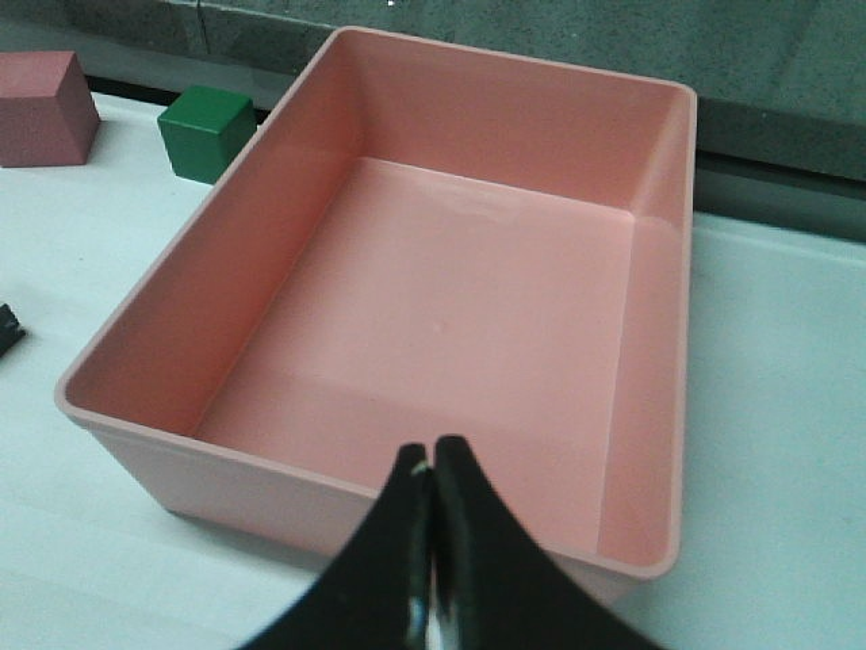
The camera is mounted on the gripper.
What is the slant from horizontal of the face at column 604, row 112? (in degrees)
88
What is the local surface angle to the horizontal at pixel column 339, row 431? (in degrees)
0
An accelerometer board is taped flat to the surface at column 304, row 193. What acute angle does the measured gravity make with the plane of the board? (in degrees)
4
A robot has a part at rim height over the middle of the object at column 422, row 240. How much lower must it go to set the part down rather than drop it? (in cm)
10
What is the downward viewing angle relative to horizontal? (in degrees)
51
